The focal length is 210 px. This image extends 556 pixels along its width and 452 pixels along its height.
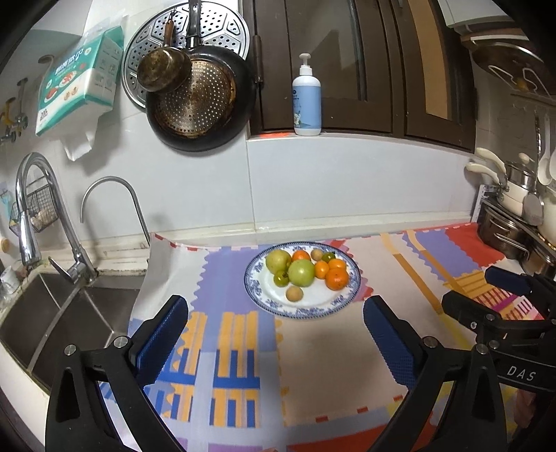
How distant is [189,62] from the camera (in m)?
0.26

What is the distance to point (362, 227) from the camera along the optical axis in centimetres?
49.1

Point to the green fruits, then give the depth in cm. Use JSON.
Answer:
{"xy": [301, 272], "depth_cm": 35.9}

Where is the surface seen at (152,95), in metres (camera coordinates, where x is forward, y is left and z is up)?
(0.288, 0.232, 0.267)

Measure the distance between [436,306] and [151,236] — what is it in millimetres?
569

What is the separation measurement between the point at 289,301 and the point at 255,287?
0.07m

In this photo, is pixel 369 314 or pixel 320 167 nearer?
pixel 369 314

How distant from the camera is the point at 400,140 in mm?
427

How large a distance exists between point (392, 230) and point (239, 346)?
0.45 meters

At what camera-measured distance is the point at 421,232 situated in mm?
491

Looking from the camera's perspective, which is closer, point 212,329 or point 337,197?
point 212,329

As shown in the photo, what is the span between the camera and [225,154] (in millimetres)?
404

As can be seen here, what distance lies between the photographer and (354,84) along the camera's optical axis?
40.6 cm

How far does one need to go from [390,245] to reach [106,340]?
0.67m

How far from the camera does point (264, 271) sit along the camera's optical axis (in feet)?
1.37

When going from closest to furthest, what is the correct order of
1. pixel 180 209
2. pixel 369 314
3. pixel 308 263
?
pixel 369 314 < pixel 308 263 < pixel 180 209

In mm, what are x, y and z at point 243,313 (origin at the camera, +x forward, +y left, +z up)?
(334, 52, -126)

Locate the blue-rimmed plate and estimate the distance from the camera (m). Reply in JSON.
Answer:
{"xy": [263, 298], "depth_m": 0.347}

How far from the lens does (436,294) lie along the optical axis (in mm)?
313
